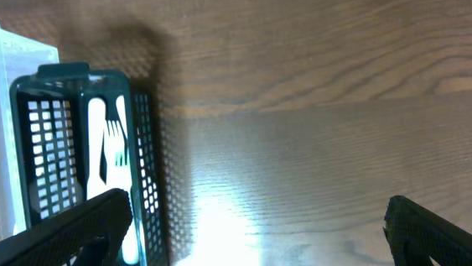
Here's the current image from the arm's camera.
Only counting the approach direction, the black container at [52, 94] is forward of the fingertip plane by 8.9 inches.
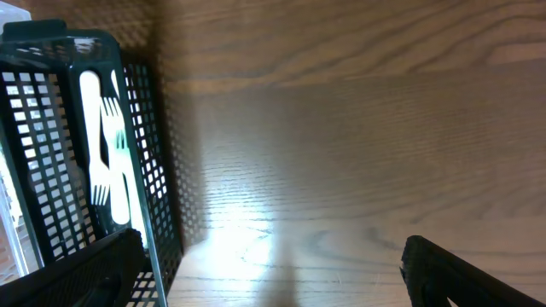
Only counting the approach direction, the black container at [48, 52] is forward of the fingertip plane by 7.9 inches.
